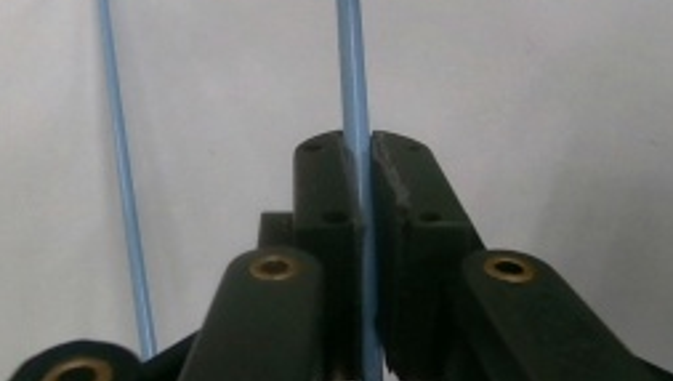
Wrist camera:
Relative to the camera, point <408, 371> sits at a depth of 8.5 centimeters.
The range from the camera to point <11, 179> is 19.2 centimeters.
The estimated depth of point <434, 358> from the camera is 8.4 centimeters.
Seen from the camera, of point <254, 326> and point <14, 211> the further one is point <14, 211>.
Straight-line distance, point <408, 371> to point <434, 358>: 0.4 centimeters.
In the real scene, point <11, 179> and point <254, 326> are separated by 16.5 centimeters, point to point.
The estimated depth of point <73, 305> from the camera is 17.1 centimeters.
